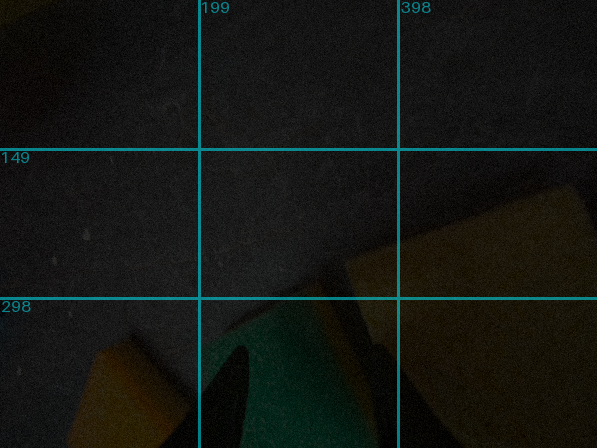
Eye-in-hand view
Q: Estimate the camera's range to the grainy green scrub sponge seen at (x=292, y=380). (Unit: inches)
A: 4.2
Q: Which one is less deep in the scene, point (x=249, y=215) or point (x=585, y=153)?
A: point (x=585, y=153)
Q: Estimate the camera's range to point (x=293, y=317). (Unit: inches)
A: 4.2
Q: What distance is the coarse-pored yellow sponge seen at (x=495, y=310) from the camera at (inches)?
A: 3.2
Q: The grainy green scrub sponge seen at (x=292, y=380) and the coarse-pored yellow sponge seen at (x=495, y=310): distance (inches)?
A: 3.1
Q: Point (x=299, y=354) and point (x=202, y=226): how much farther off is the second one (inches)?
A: 1.7
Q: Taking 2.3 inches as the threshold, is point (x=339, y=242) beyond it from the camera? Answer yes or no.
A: Yes
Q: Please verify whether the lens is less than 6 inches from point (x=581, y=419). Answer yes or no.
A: Yes
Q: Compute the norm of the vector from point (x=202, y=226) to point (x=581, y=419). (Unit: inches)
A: 6.6
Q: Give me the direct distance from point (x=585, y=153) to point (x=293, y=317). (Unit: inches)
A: 4.7
